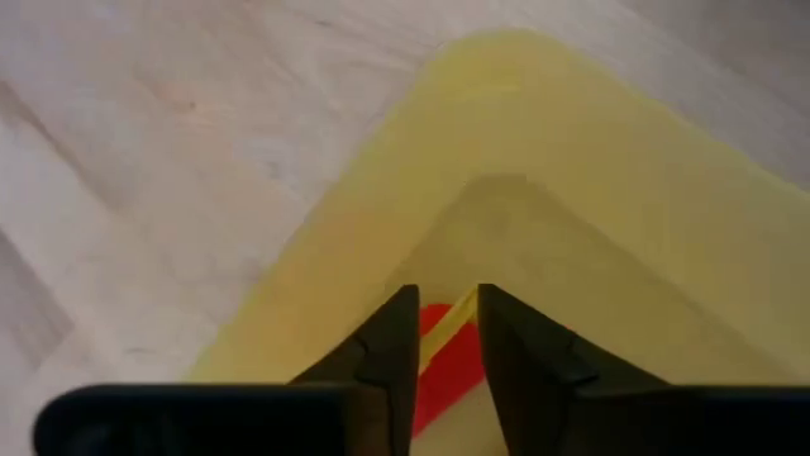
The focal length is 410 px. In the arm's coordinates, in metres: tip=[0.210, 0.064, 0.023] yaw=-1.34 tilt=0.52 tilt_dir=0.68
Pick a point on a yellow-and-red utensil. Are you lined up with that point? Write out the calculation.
Yellow-and-red utensil: at (436, 359)
Going straight down, the gripper lands at: (462, 291)
Offset right in the image ≈ -0.007 m
Offset up in the image ≈ -0.021 m
Image right, in the arm's axes = (cos(yaw), sin(yaw)) = (cos(-1.34), sin(-1.34)) = (0.229, -0.973)
Image up, in the arm's axes = (-sin(yaw), cos(yaw)) = (0.973, 0.229)
Move = offset right · image right + offset up · image up = -0.007 · (0.229, -0.973) + (-0.021) · (0.973, 0.229) = (-0.022, 0.002) m
Target = tip + move = (0.210, 0.064) + (-0.022, 0.002) = (0.188, 0.066) m
Distance to move = √((-0.022)² + 0.002²) = 0.022 m
Lined up (within 0.02 m)? 0.022 ≥ 0.02, so no
